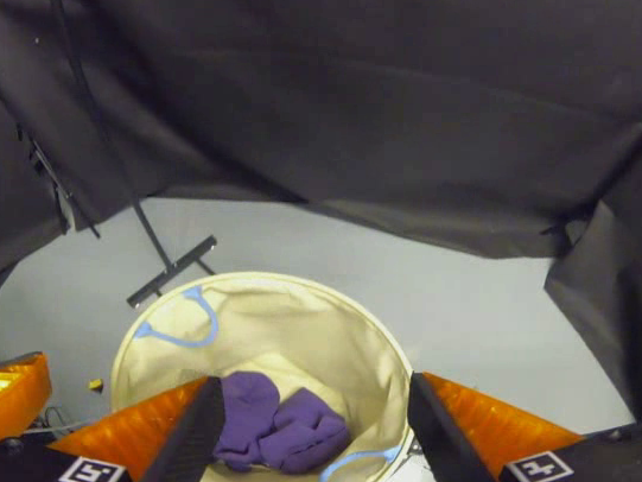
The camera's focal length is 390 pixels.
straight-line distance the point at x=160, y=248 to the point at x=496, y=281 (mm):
958
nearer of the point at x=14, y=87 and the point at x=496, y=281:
point at x=14, y=87
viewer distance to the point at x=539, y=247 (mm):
1112
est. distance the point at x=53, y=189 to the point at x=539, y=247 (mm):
1581
